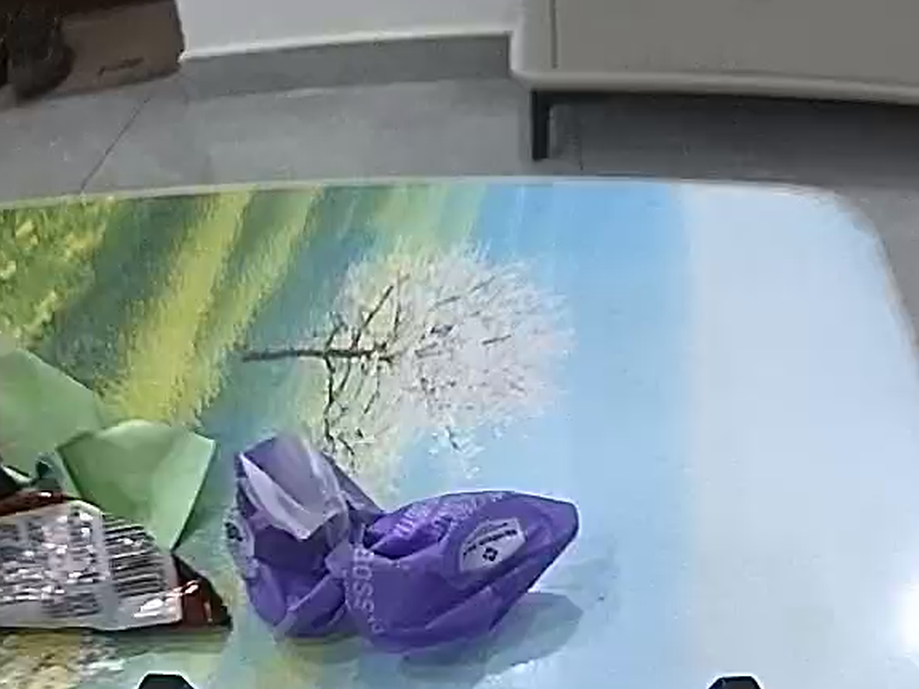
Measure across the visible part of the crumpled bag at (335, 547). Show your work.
Actual size ≈ 8.2 cm
Edges: (229, 522), (522, 592)
Size in pixels = √((522 − 229)² + (592 − 522)²) = 301 px
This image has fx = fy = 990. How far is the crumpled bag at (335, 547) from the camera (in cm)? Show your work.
Depth = focal length × actual size ÷ size in pixels = 990 × 8.2 ÷ 301 = 27.0 cm
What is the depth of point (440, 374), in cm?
35.3
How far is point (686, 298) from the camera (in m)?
0.37
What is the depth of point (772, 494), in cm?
29.9
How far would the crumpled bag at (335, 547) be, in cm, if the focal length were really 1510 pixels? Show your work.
Depth = focal length × actual size ÷ size in pixels = 1510 × 8.2 ÷ 301 = 41.1 cm
